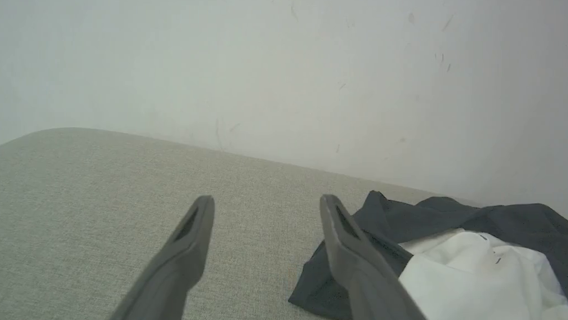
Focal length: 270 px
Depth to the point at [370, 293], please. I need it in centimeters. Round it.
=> about 7 cm
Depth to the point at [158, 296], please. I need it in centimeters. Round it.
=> about 6 cm
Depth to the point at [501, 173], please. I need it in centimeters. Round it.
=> about 61 cm
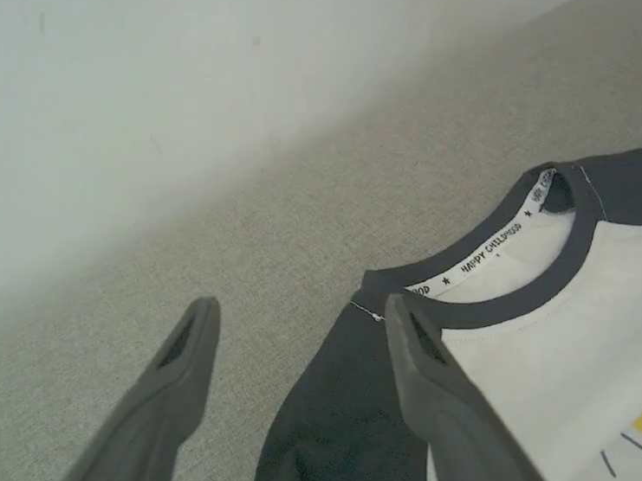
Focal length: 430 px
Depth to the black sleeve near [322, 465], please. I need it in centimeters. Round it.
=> about 19 cm
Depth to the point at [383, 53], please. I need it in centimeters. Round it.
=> about 46 cm
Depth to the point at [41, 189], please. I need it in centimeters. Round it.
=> about 37 cm
